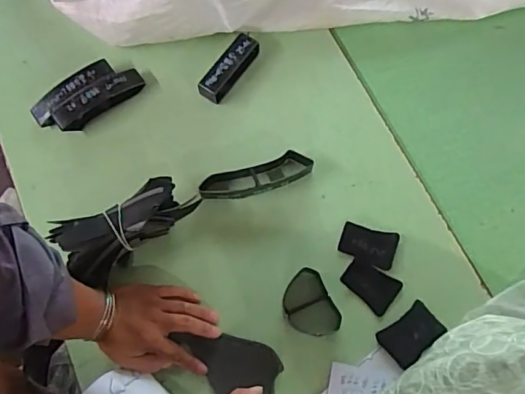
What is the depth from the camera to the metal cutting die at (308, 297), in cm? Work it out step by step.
Opposite edges: (300, 269), (334, 332)
True size parallel to the image plane ≈ 9.3 cm
Size in the image = √((334 - 300)² + (332 - 269)²) = 72 px
Focal length ≈ 490 px
Distance from the camera = focal length × true size / size in the image = 490 × 9.3 / 72 = 63.3 cm
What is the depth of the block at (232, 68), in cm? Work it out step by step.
Opposite edges: (253, 38), (205, 97)
True size parallel to the image plane ≈ 11.4 cm
Size in the image = √((253 - 205)² + (97 - 38)²) = 76 px
Distance from the camera = focal length × true size / size in the image = 490 × 11.4 / 76 = 73.5 cm
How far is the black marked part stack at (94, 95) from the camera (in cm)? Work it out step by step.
Opposite edges: (41, 127), (132, 68)
True size parallel to the image plane ≈ 16.0 cm
Size in the image = √((132 - 41)² + (127 - 68)²) = 108 px
Distance from the camera = focal length × true size / size in the image = 490 × 16.0 / 108 = 72.6 cm
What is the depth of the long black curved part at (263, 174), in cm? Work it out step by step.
Opposite edges: (200, 196), (313, 160)
True size parallel to the image plane ≈ 16.4 cm
Size in the image = √((313 - 200)² + (196 - 160)²) = 119 px
Distance from the camera = focal length × true size / size in the image = 490 × 16.4 / 119 = 67.5 cm
